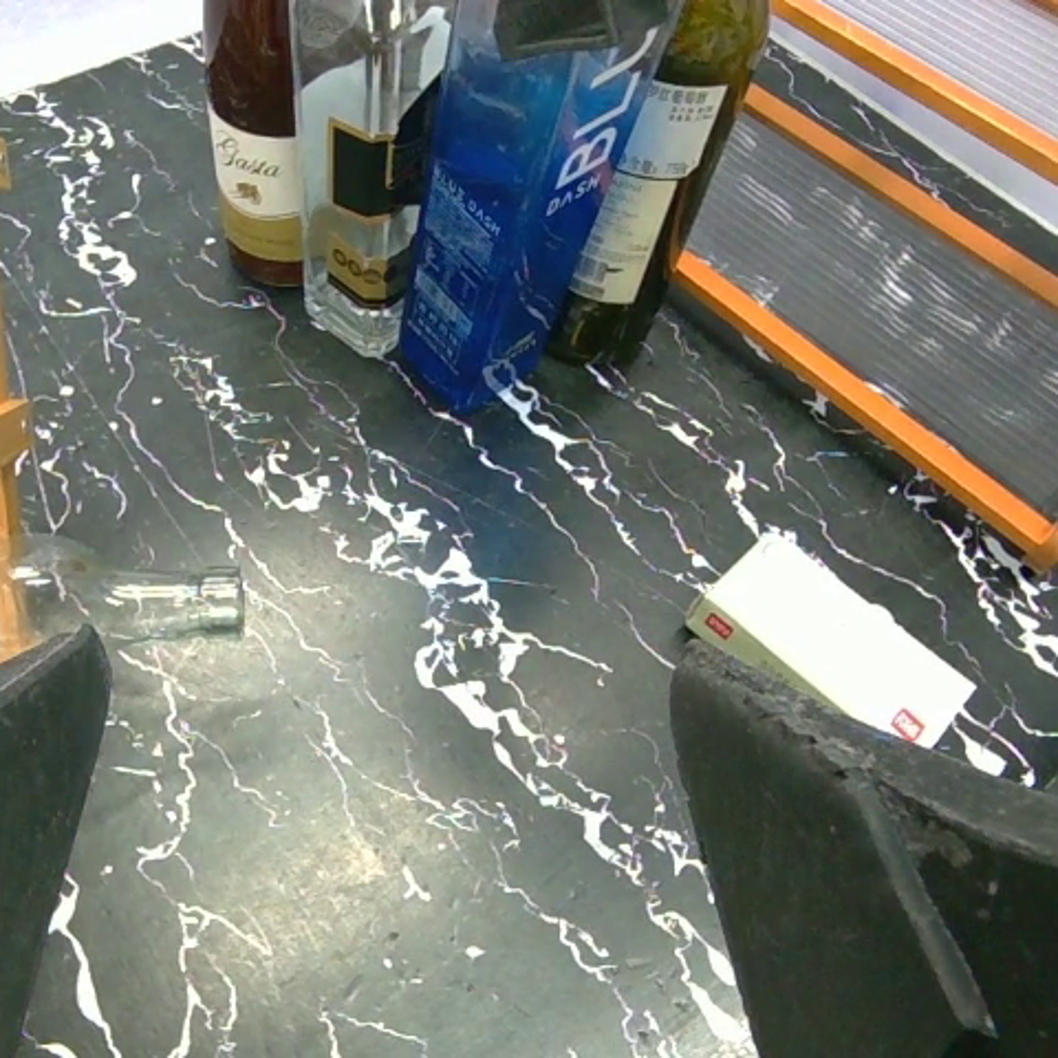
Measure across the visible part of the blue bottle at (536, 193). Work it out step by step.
Physical size ≈ 7.7 cm
Edge pixels: (433, 153), (595, 217)
Size in pixels = √((595 - 433)² + (217 - 153)²) = 174 px
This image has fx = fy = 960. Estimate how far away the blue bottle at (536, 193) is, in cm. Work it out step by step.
Depth = focal length · physical size / size in pixels = 960 · 7.7 / 174 = 42.5 cm
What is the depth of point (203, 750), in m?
0.416
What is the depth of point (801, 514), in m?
0.499
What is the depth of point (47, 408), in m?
0.506
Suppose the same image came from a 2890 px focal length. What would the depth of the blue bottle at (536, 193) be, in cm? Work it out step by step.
Depth = focal length · physical size / size in pixels = 2890 · 7.7 / 174 = 127.9 cm
